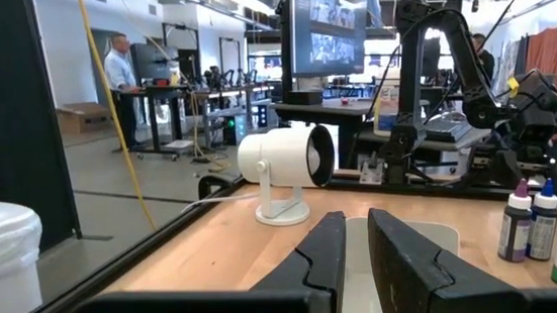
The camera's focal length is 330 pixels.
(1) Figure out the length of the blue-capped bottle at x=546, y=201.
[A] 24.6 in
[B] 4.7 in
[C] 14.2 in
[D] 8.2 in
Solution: B
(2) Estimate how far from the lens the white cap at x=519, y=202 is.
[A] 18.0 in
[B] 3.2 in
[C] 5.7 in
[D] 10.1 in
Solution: A
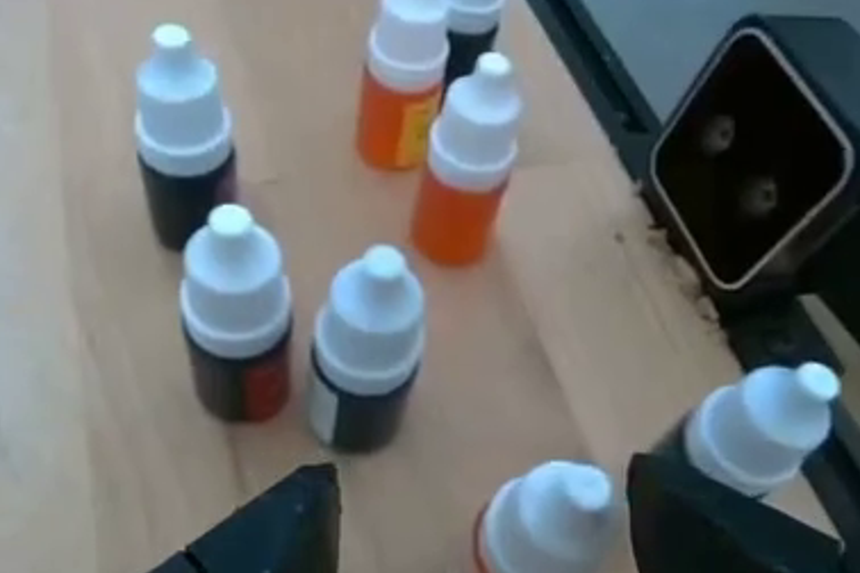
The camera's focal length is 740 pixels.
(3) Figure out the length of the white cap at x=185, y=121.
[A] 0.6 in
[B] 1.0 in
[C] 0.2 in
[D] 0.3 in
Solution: B
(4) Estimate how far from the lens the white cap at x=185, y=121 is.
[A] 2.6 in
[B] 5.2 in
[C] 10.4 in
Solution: B
